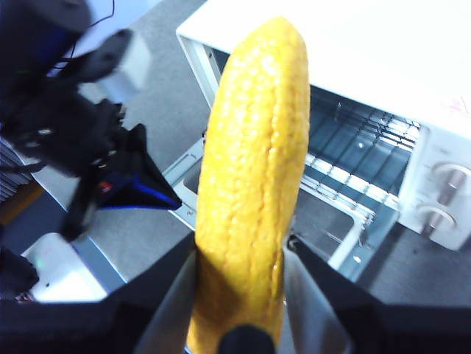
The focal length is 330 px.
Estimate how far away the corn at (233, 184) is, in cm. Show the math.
Actual size: about 3.1 cm
Edges: (199, 180), (297, 194)
Size in the image = sqrt((297 - 199)^2 + (194 - 180)^2) = 99 px
Depth = focal length * actual size / size in the image = 330 * 3.1 / 99 = 10.3 cm
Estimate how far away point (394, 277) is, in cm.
39.0
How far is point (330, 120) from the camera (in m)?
0.50
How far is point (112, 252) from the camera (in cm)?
47.6
